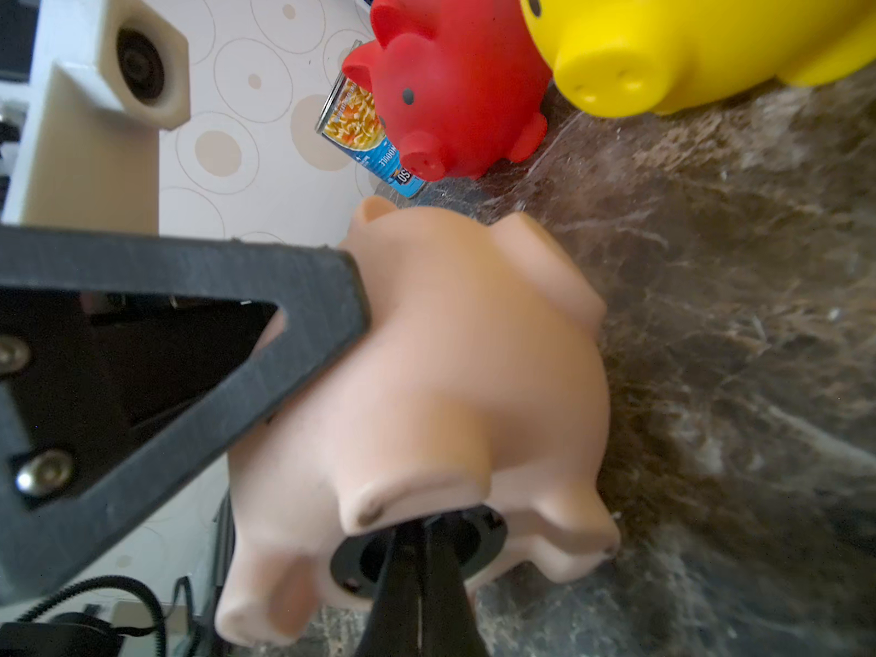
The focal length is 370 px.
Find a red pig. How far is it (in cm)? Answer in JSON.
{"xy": [454, 71], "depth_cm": 18.4}
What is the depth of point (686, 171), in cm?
13.2
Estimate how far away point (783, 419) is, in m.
0.085
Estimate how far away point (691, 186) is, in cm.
12.8
